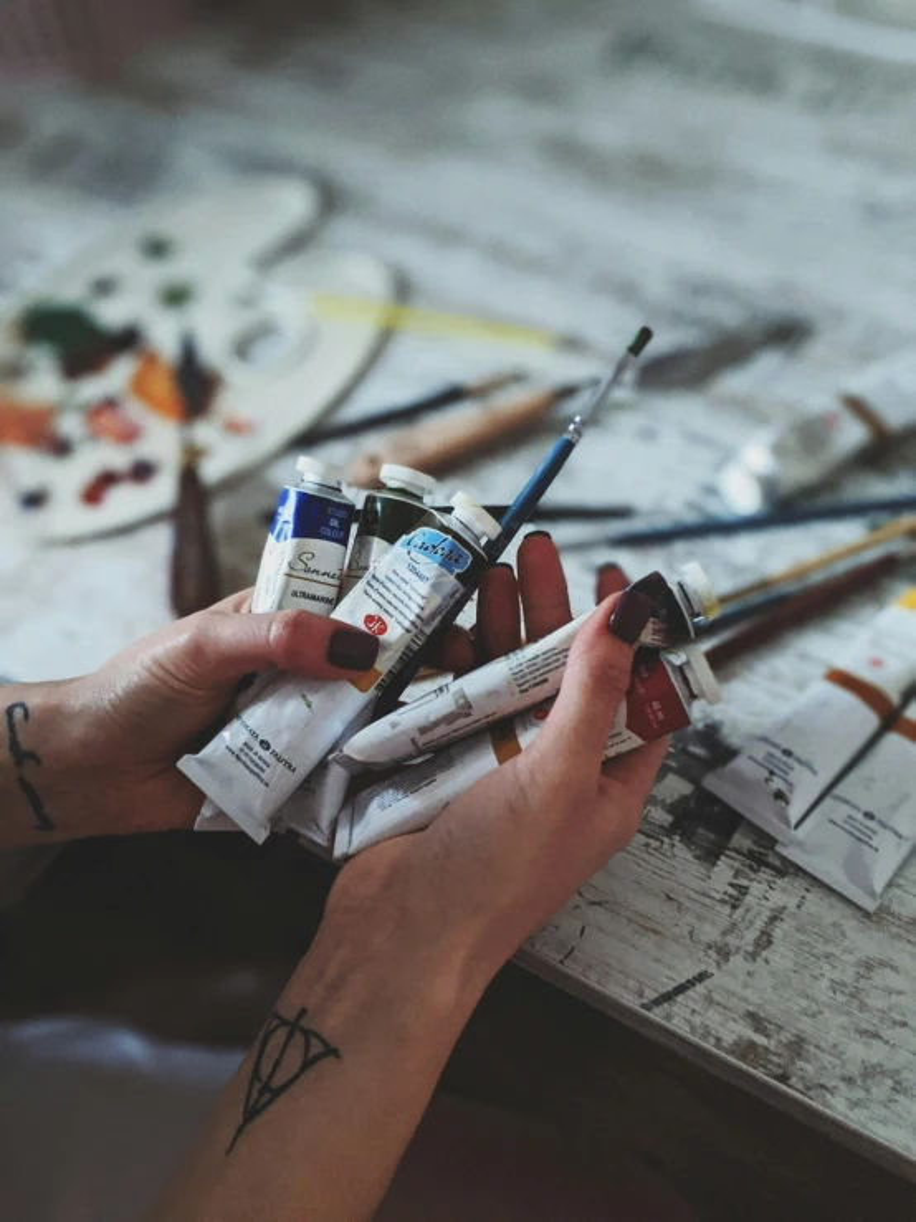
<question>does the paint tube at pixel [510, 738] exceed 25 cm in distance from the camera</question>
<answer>yep</answer>
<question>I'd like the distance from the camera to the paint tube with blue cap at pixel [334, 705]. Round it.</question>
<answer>48 cm</answer>
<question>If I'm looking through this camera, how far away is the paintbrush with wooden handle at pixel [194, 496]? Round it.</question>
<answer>66 cm</answer>
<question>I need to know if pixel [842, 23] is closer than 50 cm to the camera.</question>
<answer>nope</answer>
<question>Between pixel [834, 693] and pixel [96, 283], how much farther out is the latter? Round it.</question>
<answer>26 cm</answer>
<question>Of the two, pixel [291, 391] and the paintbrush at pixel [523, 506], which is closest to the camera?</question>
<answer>the paintbrush at pixel [523, 506]</answer>
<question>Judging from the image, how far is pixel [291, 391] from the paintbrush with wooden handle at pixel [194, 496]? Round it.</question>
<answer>9 cm</answer>
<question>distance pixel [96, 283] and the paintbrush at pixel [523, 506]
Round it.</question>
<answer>39 cm</answer>
